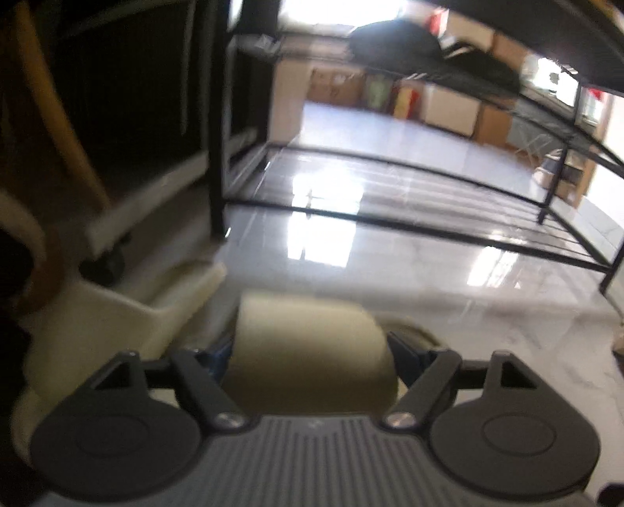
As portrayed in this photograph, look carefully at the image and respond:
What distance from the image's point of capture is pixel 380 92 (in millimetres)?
2819

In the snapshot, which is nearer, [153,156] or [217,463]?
[217,463]

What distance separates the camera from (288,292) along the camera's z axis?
0.28m

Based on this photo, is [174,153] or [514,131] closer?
[174,153]

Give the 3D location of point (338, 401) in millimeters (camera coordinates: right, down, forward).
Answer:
(10, 58, 104)

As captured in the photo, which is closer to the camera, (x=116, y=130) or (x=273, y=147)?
(x=116, y=130)

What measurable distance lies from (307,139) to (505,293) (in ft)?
2.61

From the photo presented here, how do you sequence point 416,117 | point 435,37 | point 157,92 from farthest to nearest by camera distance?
1. point 416,117
2. point 157,92
3. point 435,37

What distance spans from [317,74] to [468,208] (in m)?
2.57

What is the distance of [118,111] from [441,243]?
59.7cm

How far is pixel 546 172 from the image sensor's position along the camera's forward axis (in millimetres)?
1134

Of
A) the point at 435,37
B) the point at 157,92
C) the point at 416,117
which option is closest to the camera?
the point at 435,37

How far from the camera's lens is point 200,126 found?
1.394 ft

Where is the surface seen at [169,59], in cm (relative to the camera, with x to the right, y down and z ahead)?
(-23.1, -31.9, 35.5)

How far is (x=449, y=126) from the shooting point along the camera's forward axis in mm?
2395

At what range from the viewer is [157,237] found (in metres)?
0.33

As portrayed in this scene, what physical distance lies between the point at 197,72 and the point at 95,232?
32.7 cm

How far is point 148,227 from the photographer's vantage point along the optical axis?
0.35 m

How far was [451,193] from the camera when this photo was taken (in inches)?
25.39

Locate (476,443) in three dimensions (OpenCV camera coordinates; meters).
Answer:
(0.035, 0.039, 0.044)

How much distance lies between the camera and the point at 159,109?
0.40 metres

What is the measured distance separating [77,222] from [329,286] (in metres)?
0.39

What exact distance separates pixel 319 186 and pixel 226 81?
0.30 metres
